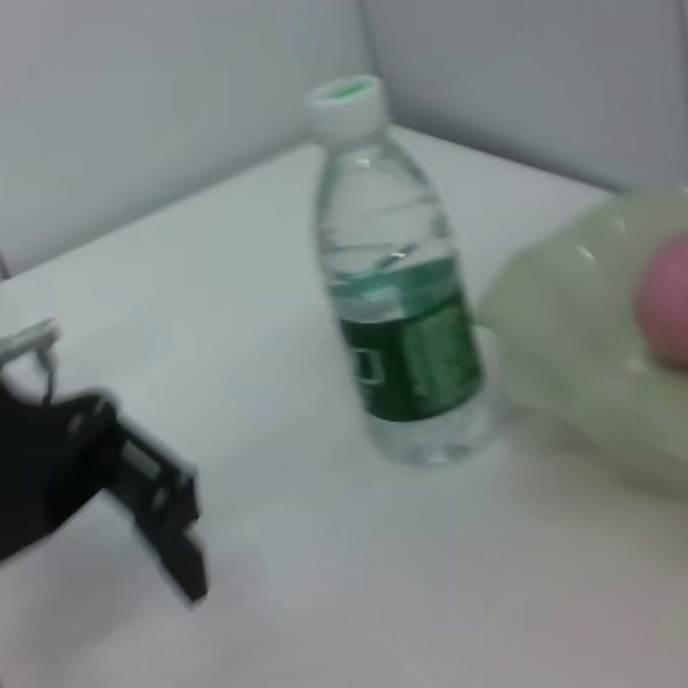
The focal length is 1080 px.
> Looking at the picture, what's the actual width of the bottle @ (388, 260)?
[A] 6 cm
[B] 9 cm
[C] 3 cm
A
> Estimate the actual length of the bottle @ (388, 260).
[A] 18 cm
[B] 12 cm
A
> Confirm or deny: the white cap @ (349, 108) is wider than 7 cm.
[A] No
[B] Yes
A
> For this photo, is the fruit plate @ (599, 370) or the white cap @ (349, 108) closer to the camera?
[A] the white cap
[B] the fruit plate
A
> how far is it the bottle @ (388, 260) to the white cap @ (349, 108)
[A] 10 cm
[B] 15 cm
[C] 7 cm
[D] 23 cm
C
